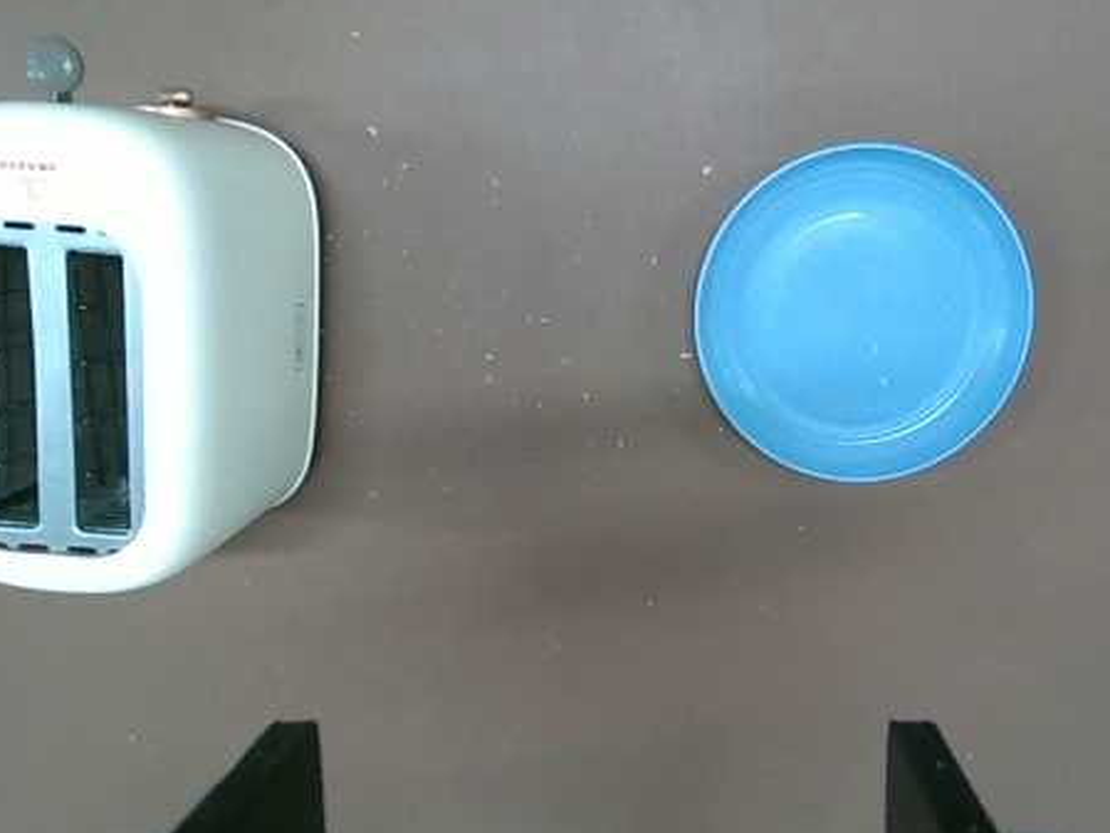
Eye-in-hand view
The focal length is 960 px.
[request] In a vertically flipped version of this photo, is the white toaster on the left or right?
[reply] Left.
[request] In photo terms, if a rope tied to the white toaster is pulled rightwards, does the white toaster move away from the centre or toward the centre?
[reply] Toward the centre.
